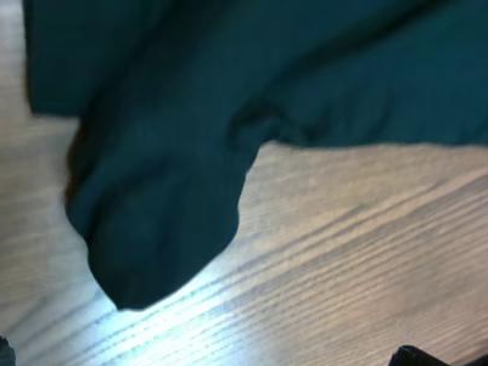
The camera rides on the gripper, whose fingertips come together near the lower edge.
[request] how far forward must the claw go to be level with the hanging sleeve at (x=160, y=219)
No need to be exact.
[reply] Approx. 0.15 meters
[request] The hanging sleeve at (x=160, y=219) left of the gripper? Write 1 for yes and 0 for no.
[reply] 1
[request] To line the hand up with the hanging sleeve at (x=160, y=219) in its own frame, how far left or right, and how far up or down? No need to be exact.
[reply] Left: 0.03 meters and down: 0.03 meters
